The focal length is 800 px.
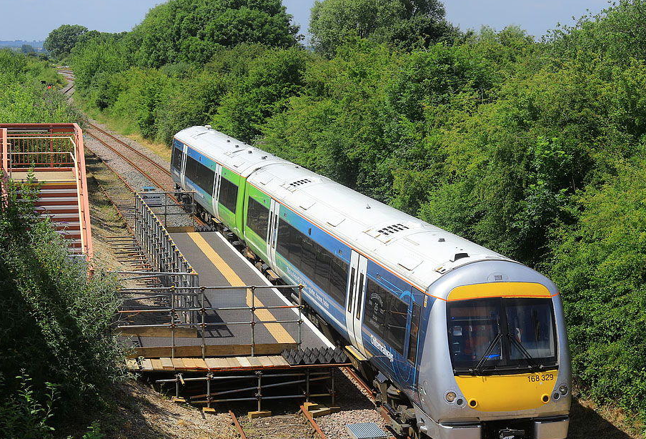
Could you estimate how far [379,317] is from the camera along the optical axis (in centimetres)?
1257

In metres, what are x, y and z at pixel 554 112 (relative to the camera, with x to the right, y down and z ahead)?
(4.78, -2.21, 16.28)

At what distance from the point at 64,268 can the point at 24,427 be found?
280cm

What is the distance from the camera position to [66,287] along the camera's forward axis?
11.4 metres

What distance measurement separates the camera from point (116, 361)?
461 inches

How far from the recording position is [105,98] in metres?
71.4

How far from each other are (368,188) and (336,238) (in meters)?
12.1

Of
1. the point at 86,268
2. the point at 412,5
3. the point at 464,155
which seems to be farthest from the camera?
the point at 412,5

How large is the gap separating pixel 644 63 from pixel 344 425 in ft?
53.6

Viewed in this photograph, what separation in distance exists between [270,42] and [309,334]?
176 feet

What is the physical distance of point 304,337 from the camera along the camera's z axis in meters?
15.5

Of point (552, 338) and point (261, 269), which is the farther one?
point (261, 269)

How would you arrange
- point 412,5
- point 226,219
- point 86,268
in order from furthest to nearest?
1. point 412,5
2. point 226,219
3. point 86,268

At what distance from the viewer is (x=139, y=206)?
25.6 m

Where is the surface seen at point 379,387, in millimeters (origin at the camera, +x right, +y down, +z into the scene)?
(919, 2746, 12934)

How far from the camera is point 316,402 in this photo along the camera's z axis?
564 inches

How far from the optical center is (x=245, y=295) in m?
16.8

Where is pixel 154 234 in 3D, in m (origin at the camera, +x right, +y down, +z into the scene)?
(-4.60, 0.41, 22.07)

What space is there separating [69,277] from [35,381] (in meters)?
1.60

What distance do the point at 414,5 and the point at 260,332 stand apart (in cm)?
5940

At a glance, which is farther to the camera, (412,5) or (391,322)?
(412,5)

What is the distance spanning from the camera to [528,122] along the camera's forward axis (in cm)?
1666

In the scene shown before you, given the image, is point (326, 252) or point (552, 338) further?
point (326, 252)
